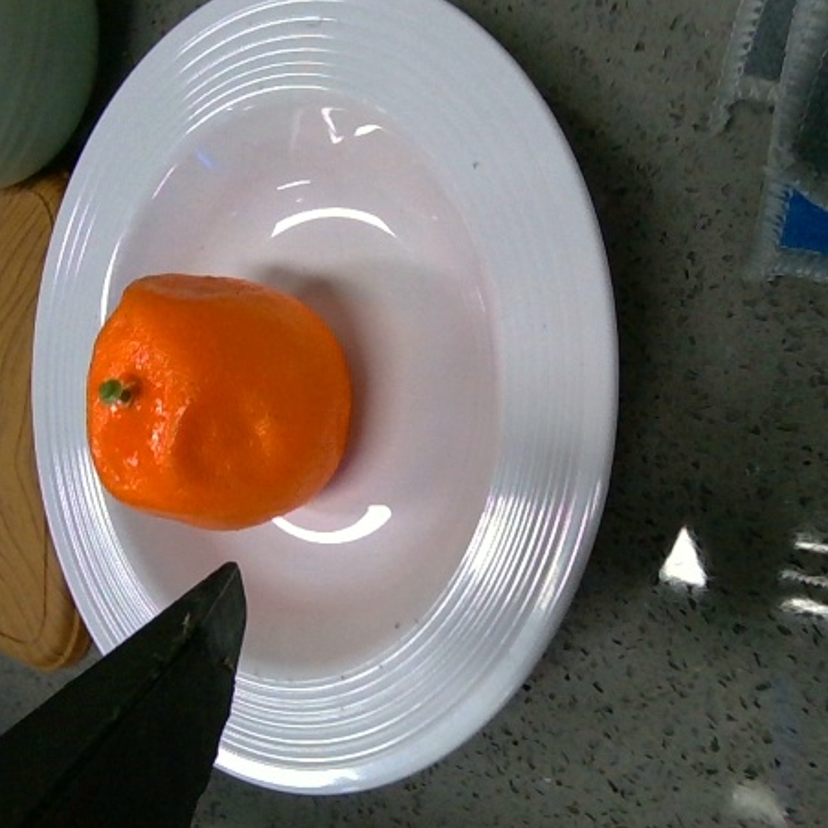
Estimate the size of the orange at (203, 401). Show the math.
Real size: about 6.7 cm
Edge pixels: (86, 393), (350, 412)
Size in the image = sqrt((350 - 86)^2 + (412 - 393)^2) = 265 px
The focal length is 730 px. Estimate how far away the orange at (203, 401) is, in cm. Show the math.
Distance = focal length * real size / size in the image = 730 * 6.7 / 265 = 18.5 cm
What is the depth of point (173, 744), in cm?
7.6
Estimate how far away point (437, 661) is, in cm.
16.9
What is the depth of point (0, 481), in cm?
31.0
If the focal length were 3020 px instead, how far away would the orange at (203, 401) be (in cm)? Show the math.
Distance = focal length * real size / size in the image = 3020 * 6.7 / 265 = 76.4 cm
